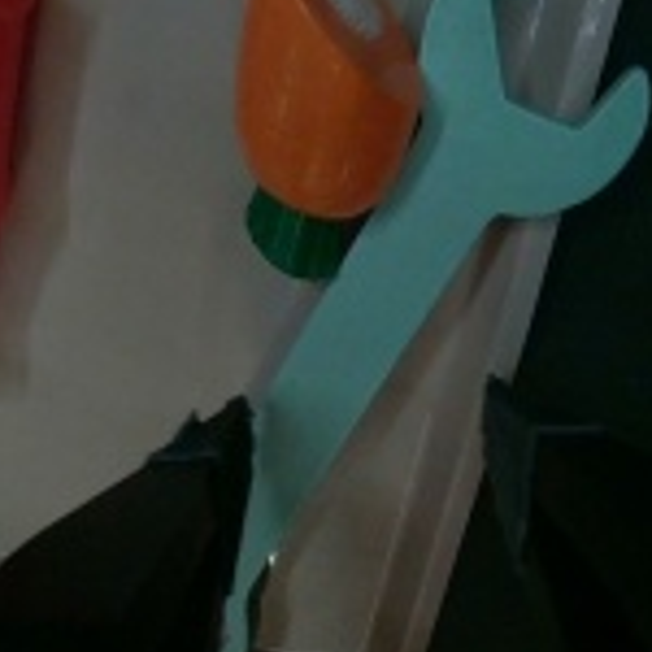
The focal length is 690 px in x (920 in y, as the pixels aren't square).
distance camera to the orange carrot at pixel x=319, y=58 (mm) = 116
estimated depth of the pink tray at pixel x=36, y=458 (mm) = 179
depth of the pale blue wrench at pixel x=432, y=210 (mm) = 142
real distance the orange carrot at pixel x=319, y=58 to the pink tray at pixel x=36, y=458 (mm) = 115
